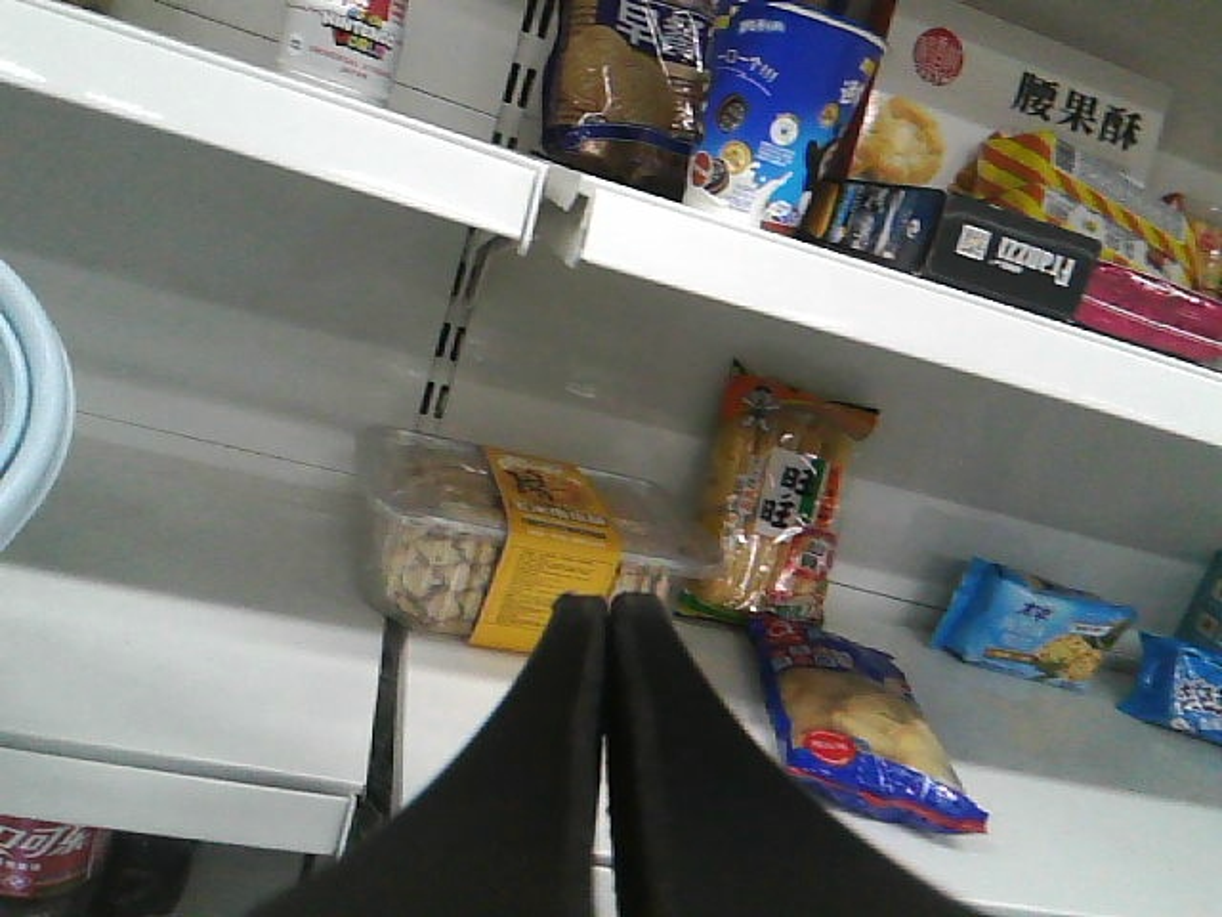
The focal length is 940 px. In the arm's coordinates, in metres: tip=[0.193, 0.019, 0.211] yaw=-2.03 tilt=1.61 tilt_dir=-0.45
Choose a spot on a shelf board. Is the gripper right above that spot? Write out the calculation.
Shelf board: pixel (191, 671)
Going straight down, the gripper lands: below the picture
Gap right in the picture ≈ -0.137 m
Gap up in the picture ≈ 0.318 m
Picture right, in the arm's axes = (cos(yaw), sin(yaw)) = (cos(-2.03), sin(-2.03)) = (-0.443, -0.896)
Picture up, in the arm's axes = (-sin(yaw), cos(yaw)) = (0.896, -0.443)
Move = gap right · picture right + gap up · picture up = -0.137 · (-0.443, -0.896) + 0.318 · (0.896, -0.443) = (0.346, -0.018) m
Goal = tip + move = (0.193, 0.019) + (0.346, -0.018) = (0.539, 0.001) m
Distance to move = √(0.346² + (-0.018)²) = 0.346 m
Lined up (within 0.02 m)? 0.346 ≥ 0.02, so no
